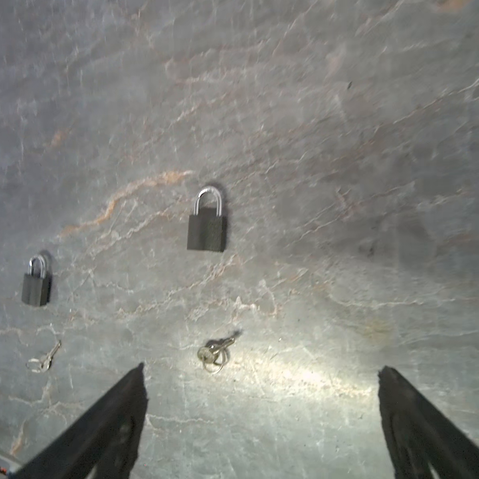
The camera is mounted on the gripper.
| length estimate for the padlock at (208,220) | 2.0 inches |
